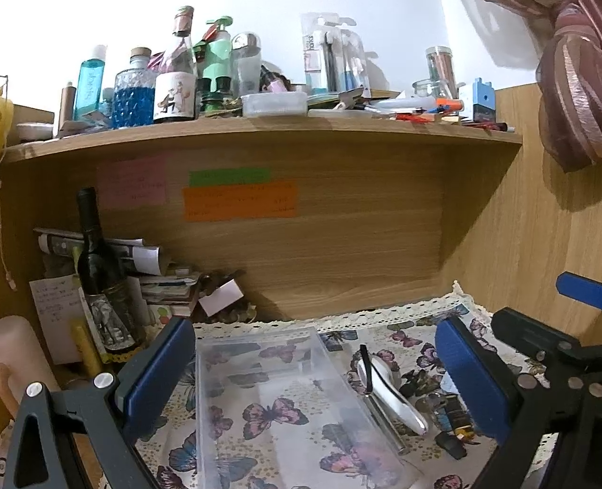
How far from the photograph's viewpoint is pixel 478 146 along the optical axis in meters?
0.433

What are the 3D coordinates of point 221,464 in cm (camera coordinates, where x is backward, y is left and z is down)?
(-23.4, 8.7, 23.3)

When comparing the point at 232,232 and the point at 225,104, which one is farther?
the point at 232,232

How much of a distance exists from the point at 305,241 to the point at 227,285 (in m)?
0.165

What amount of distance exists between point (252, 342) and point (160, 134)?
10.74 inches

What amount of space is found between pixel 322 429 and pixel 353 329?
228 millimetres

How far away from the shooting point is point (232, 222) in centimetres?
50.5

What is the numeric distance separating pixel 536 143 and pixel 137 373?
490mm

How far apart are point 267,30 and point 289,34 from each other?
43 millimetres

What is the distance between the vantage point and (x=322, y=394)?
1.146ft

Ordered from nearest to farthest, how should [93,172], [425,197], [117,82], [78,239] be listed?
[117,82] → [78,239] → [93,172] → [425,197]

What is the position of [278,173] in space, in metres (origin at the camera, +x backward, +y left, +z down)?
(-0.497, 0.040, -0.124)

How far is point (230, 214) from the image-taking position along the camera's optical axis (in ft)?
1.641

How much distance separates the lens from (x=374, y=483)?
0.209m

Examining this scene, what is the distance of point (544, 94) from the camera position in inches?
7.97

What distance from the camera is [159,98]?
27.2 centimetres

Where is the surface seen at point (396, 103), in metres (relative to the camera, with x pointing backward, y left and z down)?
(-0.335, -0.125, -0.185)

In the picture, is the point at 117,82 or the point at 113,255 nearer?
the point at 117,82

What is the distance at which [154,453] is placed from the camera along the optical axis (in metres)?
0.231

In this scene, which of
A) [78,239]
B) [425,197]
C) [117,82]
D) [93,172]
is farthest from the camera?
[425,197]

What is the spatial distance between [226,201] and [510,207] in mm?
482

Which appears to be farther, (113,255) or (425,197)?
(425,197)

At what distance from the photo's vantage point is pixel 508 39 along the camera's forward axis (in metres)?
0.323
